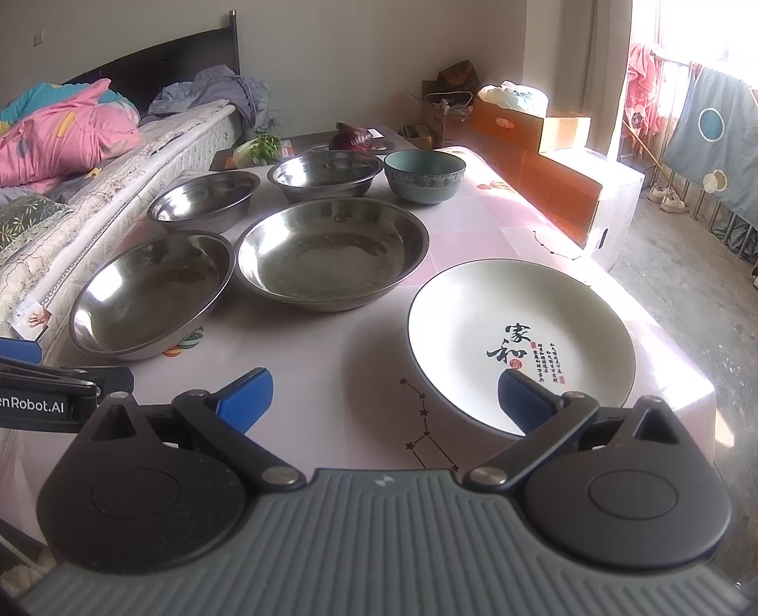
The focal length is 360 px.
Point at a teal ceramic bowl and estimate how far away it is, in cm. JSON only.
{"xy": [422, 176], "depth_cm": 42.5}
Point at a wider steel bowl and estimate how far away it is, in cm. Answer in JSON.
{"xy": [322, 174], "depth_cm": 53.1}
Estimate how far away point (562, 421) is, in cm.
7.2
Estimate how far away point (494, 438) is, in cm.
21.5
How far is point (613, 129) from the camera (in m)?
1.129
